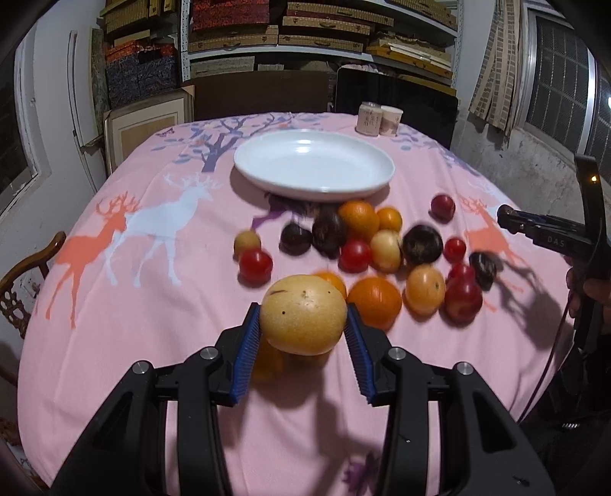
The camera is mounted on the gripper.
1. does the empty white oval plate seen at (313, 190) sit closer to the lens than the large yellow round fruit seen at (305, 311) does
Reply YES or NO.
NO
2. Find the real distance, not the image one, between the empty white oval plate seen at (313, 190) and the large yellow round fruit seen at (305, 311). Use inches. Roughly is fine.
7
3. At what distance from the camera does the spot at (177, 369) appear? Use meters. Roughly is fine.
0.07
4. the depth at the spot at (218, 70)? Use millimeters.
1041
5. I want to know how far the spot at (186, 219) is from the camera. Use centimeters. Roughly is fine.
26
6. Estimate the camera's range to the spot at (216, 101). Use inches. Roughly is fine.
44
